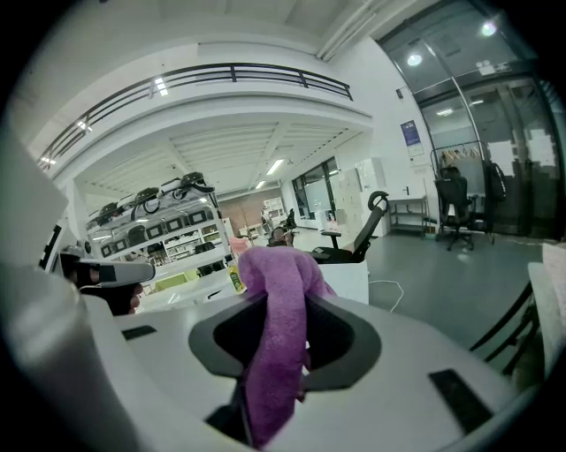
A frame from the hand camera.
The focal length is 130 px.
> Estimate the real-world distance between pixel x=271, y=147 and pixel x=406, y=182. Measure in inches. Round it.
115 inches
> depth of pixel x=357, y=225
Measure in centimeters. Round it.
300 centimeters
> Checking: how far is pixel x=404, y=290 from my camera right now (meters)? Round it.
1.03 meters
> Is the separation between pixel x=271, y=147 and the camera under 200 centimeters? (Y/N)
N
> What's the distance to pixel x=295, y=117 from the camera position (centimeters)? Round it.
166 centimeters
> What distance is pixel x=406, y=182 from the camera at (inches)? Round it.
79 inches
